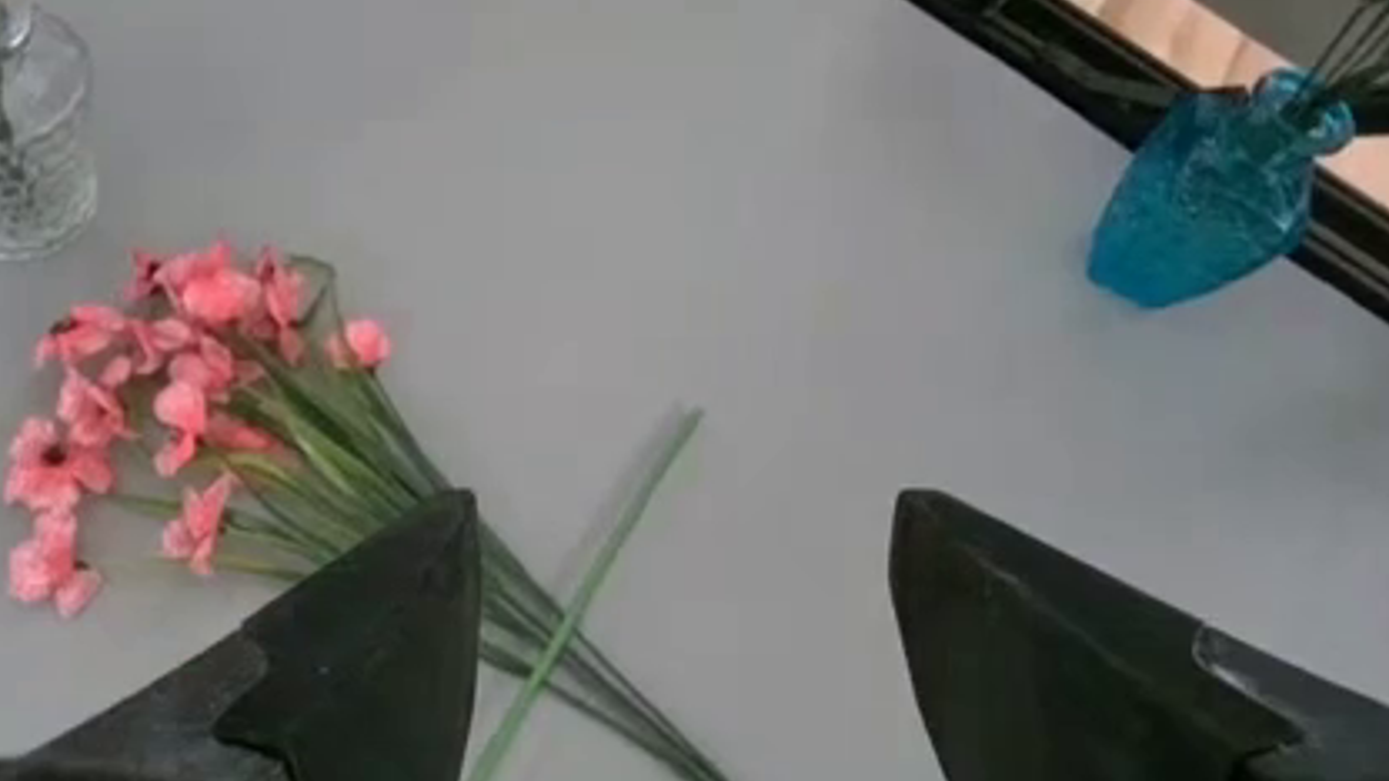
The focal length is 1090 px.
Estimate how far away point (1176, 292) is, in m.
0.534
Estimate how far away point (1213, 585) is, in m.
0.483
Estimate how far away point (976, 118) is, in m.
0.595
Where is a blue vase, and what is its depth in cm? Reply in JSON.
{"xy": [1213, 198], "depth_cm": 49.5}
